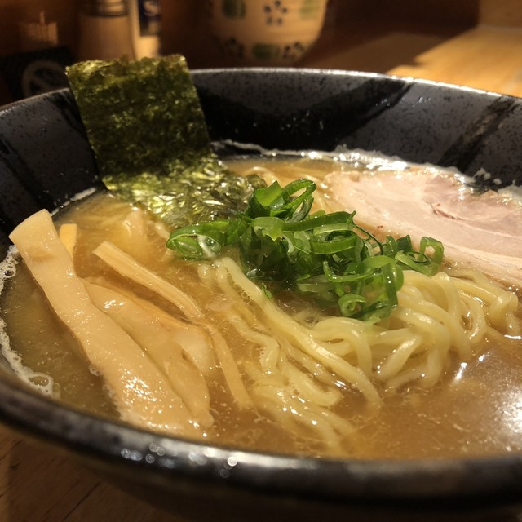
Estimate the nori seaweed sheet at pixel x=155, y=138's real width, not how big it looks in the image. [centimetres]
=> 4.4
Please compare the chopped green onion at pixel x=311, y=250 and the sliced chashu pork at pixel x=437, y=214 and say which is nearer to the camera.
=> chopped green onion
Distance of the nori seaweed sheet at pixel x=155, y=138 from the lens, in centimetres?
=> 30.8
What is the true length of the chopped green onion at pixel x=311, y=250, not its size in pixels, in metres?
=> 0.073
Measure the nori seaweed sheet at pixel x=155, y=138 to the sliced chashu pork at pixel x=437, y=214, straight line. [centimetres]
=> 10.4
